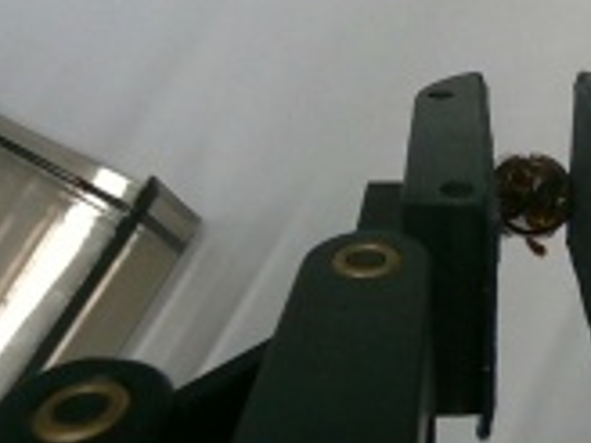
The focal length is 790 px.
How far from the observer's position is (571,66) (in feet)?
0.532

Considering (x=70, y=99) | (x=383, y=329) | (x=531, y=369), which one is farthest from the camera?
(x=70, y=99)

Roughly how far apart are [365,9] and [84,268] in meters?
0.080

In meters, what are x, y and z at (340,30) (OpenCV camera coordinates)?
(0.010, -0.042, 0.174)

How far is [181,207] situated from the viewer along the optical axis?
159mm

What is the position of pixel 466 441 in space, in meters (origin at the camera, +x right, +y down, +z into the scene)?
(0.032, 0.042, 0.147)

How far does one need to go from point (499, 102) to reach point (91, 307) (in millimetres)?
88

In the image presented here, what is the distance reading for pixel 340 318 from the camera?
0.066 m

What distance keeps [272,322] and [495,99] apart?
0.066m

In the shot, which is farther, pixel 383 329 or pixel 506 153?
pixel 506 153

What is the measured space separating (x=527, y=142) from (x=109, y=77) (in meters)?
0.091

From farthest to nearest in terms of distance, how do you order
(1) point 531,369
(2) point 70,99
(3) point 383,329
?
(2) point 70,99, (1) point 531,369, (3) point 383,329

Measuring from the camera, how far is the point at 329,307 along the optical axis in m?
0.068

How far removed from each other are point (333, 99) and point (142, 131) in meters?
0.041

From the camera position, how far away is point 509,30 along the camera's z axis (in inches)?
6.57

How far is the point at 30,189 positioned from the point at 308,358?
0.410ft

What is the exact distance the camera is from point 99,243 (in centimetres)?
16.9

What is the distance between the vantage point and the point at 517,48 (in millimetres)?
165

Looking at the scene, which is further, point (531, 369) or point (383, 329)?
point (531, 369)

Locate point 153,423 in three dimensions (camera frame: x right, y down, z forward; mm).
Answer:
(-10, 14, 61)

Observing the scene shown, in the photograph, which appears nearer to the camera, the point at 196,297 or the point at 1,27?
the point at 196,297

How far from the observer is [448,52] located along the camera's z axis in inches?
6.63

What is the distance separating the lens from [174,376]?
0.528ft
